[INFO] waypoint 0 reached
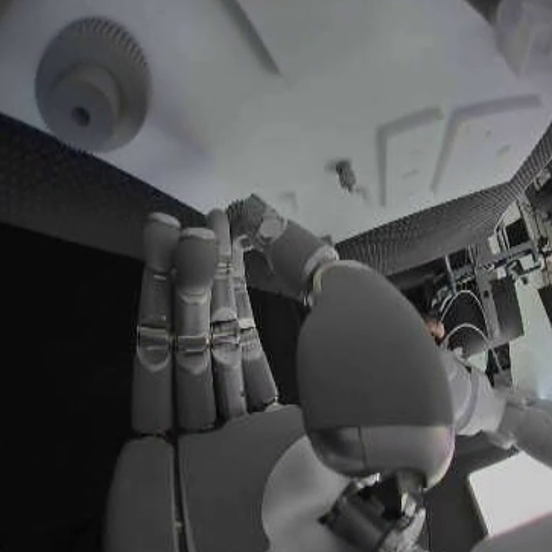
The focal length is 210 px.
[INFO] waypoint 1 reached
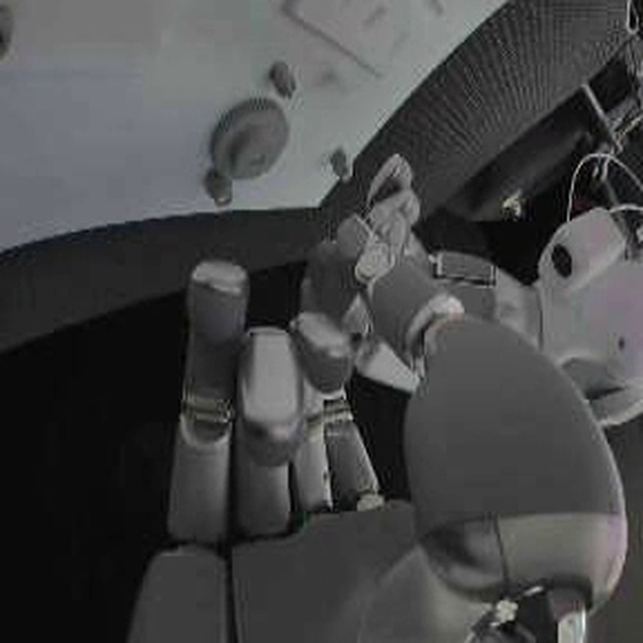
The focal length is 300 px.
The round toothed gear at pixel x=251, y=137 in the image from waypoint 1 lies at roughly 197 millimeters from the camera.
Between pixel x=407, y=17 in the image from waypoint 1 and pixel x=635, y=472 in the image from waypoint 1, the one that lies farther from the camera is pixel x=635, y=472 in the image from waypoint 1.
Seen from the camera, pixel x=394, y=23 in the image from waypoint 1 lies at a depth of 171 millimeters.
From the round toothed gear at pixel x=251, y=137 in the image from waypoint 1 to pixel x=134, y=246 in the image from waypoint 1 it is 136 millimeters.
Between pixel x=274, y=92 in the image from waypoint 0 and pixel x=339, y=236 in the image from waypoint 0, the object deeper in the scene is pixel x=339, y=236 in the image from waypoint 0.
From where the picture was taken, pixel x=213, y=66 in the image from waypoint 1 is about 150 millimeters away.
